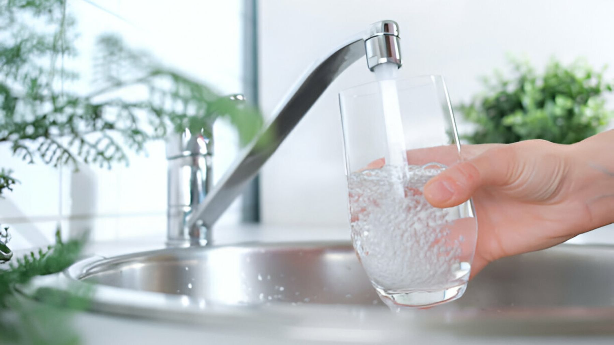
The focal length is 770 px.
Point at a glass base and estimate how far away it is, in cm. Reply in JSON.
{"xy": [420, 297], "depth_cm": 40.0}
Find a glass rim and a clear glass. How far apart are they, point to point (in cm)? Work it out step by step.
Glass rim: at (398, 80), depth: about 40.8 cm
Clear glass: at (396, 186), depth: about 38.8 cm
Gap in the image plane: about 5.6 cm
Depth gap = 40.8 - 38.8 = 2.0 cm
Straight-line distance = sqrt(gap in the image plane^2 + depth gap^2) = sqrt(5.6^2 + 2.0^2) = 5.9 cm
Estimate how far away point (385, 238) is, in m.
0.387
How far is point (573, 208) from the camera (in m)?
0.534
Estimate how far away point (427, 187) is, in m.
0.384
